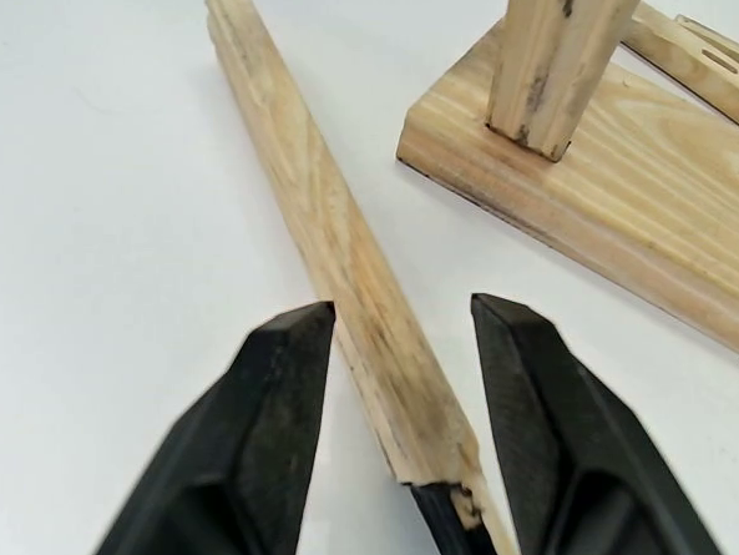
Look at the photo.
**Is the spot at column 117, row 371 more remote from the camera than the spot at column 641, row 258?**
No

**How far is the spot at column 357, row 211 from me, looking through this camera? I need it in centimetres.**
14.6

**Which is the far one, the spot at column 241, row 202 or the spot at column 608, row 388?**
spot at column 241, row 202

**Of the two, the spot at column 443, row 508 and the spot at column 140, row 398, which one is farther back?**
spot at column 140, row 398

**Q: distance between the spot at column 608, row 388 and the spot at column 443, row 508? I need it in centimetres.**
6.1

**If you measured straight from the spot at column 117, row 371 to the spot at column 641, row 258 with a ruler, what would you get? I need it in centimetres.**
21.0

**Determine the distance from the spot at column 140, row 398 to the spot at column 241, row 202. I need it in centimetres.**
9.0

